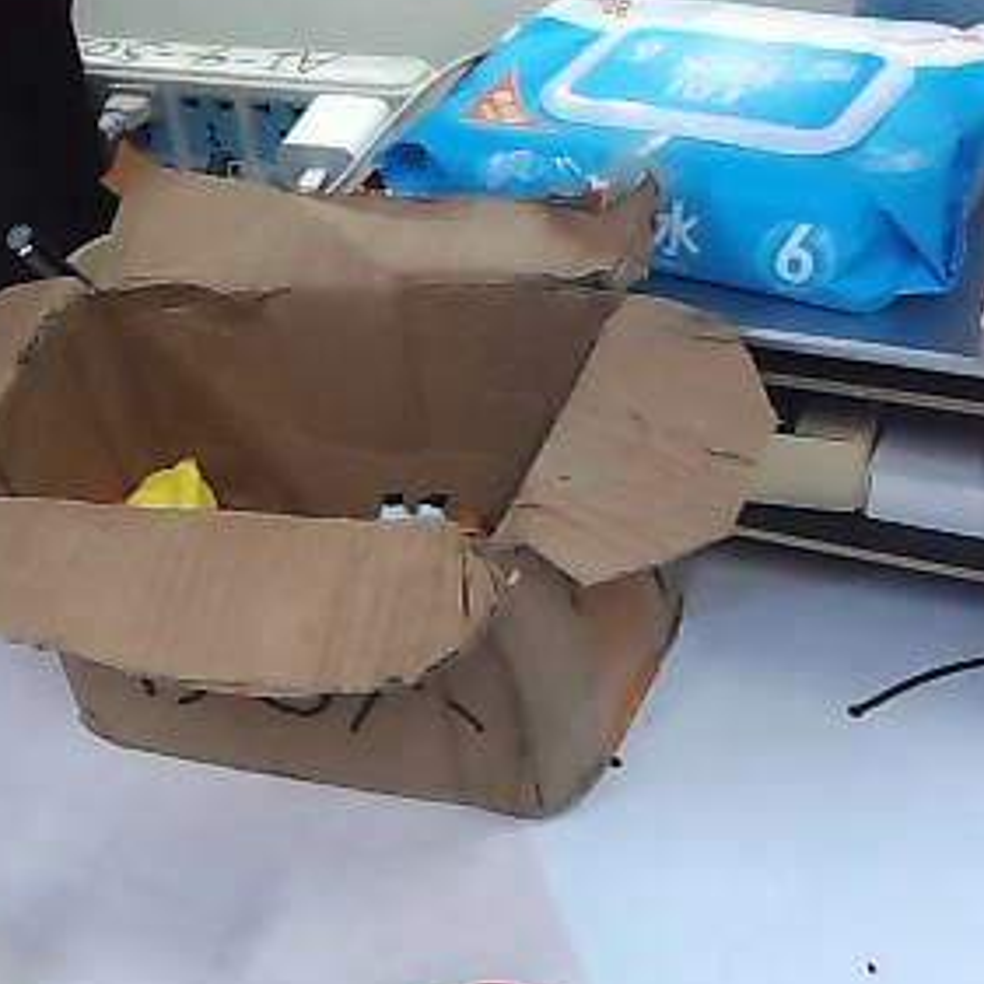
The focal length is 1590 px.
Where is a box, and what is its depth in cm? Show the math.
Pixel: (341, 355)
Edges: (265, 768), (360, 198)
Span in the image = √((360 - 265)² + (768 - 198)²) = 578 px
True span ≈ 20.2 cm
Depth = focal length × true span / span in the image = 1590 × 20.2 / 578 = 55.6 cm
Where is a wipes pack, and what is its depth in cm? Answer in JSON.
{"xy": [817, 145], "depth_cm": 51.2}
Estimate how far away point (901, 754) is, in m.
0.535
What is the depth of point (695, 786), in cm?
53.8
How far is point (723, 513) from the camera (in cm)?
43.1
